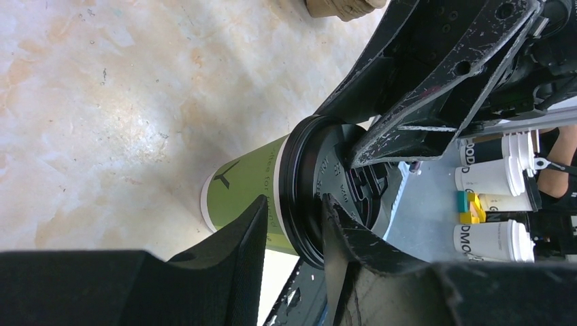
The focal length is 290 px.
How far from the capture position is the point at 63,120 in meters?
0.17

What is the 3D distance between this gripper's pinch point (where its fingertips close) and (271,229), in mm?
20

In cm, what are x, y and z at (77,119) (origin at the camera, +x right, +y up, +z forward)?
(-13.0, 2.6, 17.5)

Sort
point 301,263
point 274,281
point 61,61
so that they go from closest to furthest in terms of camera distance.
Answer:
point 61,61 < point 274,281 < point 301,263

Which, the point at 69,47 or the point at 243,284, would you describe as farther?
the point at 69,47

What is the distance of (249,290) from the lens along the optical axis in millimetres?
87

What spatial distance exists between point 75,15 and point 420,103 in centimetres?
21.4

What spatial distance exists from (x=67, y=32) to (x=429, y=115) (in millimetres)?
228

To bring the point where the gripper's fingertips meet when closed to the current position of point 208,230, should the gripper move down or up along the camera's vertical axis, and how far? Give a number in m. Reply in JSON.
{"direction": "down", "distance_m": 0.034}

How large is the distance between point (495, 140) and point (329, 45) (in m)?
0.57

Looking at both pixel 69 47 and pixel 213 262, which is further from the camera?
pixel 69 47

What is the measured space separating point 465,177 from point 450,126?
613 mm

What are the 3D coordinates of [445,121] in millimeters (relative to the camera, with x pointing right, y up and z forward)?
(99, 27, 191)

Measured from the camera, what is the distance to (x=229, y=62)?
26.2 cm

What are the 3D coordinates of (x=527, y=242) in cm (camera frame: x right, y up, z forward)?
(51.0, -17.2, 63.2)

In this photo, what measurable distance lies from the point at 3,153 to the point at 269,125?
0.627 ft

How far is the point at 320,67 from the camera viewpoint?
363 millimetres

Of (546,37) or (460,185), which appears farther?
(460,185)

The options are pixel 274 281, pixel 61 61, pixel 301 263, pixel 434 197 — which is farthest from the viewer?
pixel 434 197

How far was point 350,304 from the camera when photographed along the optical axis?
0.07 metres

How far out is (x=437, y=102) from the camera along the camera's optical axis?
0.606 ft

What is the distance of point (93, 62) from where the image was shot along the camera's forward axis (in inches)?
7.25

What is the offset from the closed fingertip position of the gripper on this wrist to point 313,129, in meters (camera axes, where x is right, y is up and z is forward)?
(0.011, 0.037, 0.009)

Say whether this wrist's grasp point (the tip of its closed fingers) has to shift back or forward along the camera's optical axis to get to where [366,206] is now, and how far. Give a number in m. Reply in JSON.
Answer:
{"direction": "forward", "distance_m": 0.031}

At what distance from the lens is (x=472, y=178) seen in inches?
27.59

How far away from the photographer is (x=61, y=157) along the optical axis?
6.61 inches

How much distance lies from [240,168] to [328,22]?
0.933 feet
